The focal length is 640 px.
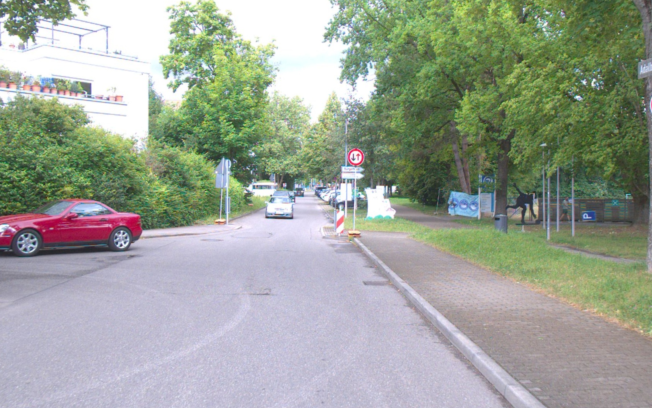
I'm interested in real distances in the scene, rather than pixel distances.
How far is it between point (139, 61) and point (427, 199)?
1499 inches

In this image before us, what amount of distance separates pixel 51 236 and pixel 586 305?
11983 mm

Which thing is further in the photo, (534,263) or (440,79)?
(440,79)

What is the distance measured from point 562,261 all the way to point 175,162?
61.1 ft

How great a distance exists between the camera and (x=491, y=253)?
45.9 ft

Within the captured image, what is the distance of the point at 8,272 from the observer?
1251 cm

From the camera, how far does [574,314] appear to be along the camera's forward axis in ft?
24.8

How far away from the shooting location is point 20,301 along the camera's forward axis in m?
9.08

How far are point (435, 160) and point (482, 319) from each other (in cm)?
4594

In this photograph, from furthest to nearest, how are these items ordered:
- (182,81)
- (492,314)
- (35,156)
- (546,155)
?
(182,81)
(546,155)
(35,156)
(492,314)

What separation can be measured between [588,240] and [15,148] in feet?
70.8

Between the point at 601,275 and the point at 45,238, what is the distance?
12168 millimetres

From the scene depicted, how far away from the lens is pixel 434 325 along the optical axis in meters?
7.76

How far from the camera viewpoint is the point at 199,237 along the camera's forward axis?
22.6m

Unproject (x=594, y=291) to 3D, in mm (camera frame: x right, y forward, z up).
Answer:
(3595, 8590, -1119)

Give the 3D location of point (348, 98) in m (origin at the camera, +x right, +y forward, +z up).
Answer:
(1.48, 41.19, 6.46)

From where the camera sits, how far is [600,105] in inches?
926

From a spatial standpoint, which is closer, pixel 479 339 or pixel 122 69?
pixel 479 339

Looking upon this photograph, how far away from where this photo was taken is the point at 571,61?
24174 mm

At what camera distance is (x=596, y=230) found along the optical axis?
106ft

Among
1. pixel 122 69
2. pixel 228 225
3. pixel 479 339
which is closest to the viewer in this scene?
pixel 479 339

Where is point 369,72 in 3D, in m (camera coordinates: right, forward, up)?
(2.73, 39.87, 7.77)

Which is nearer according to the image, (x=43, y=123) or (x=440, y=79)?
(x=43, y=123)
